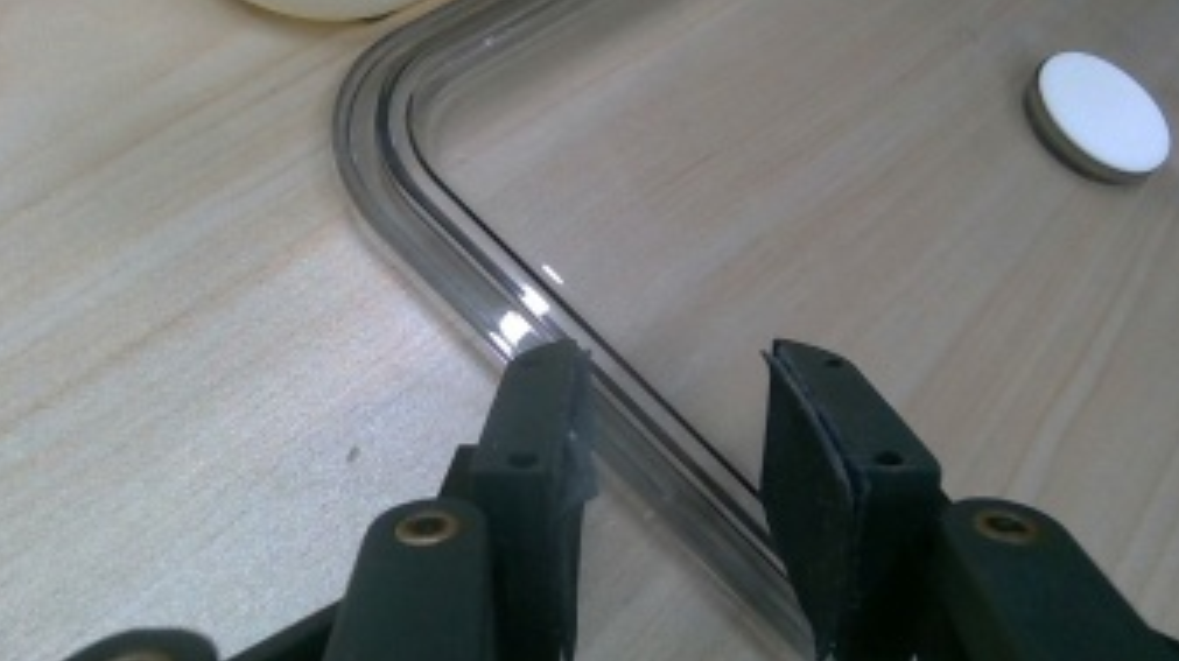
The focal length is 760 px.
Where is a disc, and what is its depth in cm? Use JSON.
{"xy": [1100, 113], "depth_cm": 17.8}
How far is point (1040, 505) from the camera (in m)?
0.135
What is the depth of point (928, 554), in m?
0.068
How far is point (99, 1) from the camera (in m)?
0.125
